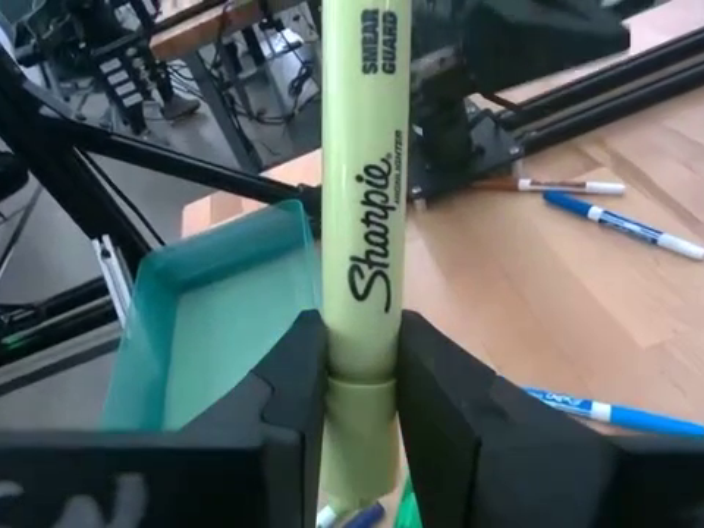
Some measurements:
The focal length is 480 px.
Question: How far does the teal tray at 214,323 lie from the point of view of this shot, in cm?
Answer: roughly 49.0 centimetres

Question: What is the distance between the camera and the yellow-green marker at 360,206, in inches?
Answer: roughly 3.7 inches

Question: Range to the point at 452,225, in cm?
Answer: roughly 48.6 centimetres

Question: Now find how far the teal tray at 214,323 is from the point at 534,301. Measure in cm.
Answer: roughly 30.6 centimetres

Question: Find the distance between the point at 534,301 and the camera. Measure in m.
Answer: roughly 0.394 metres

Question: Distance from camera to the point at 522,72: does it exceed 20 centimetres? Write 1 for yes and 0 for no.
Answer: 1

